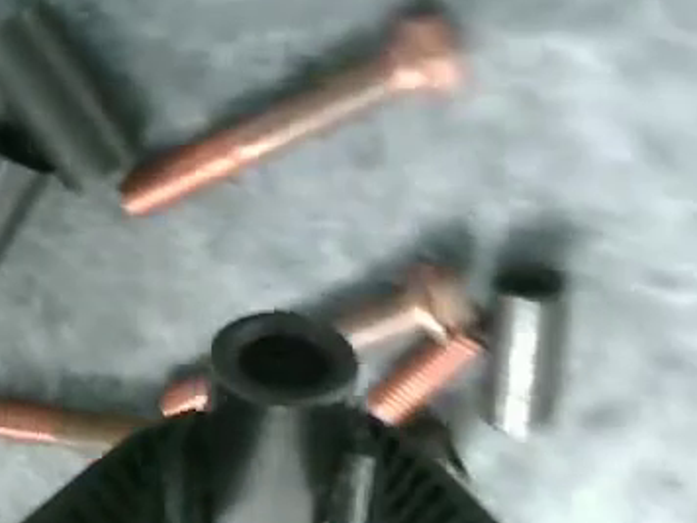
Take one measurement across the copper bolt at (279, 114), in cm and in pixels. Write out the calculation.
Physical span ≈ 7.1 cm
Endpoints: (126, 176), (456, 43)
Apparent span = √((456 - 126)² + (176 - 43)²) = 356 px
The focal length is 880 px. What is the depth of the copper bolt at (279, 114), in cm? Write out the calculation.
Depth = focal length × physical span / apparent span = 880 × 7.1 / 356 = 17.6 cm
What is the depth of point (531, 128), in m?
0.178
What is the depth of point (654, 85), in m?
0.175
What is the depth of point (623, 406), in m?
0.206
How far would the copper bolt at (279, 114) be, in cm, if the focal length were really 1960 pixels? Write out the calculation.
Depth = focal length × physical span / apparent span = 1960 × 7.1 / 356 = 39.1 cm
